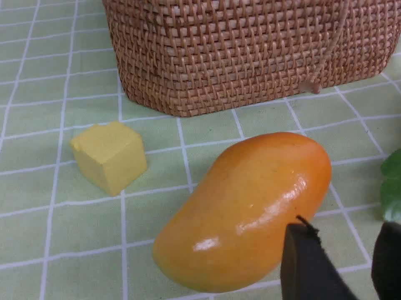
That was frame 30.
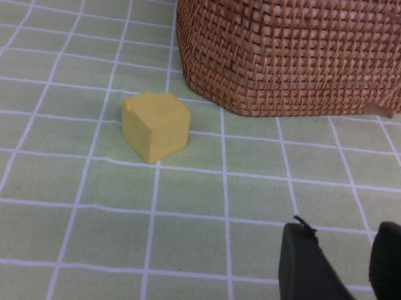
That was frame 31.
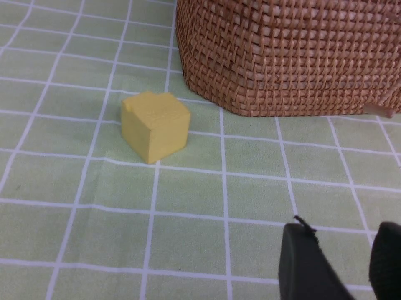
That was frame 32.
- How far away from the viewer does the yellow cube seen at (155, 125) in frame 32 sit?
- 24.7 cm
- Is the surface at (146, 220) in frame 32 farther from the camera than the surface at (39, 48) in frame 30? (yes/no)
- no
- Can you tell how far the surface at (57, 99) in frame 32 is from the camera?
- 30.7 cm
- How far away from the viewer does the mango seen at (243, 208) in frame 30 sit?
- 19.5 cm
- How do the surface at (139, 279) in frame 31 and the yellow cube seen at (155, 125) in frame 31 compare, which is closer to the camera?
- the surface at (139, 279) in frame 31
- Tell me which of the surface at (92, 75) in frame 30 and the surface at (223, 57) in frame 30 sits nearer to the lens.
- the surface at (223, 57) in frame 30
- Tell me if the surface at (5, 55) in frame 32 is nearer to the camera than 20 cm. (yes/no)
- no
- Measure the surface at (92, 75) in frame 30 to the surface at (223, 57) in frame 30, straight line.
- 15.4 cm
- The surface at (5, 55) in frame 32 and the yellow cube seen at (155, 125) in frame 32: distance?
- 18.5 cm
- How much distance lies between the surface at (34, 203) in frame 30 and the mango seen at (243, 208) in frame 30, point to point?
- 15.7 cm
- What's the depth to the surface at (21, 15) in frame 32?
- 39.1 cm
